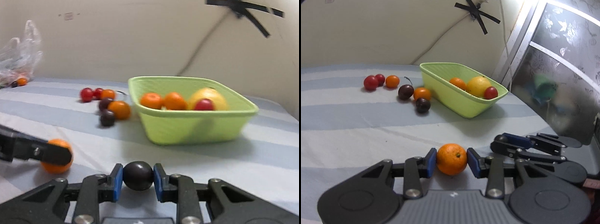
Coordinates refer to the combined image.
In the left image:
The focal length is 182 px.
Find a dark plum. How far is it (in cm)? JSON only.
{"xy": [138, 179], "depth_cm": 12.6}
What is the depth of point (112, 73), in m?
0.53
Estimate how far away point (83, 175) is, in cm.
17.4
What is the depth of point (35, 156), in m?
0.13
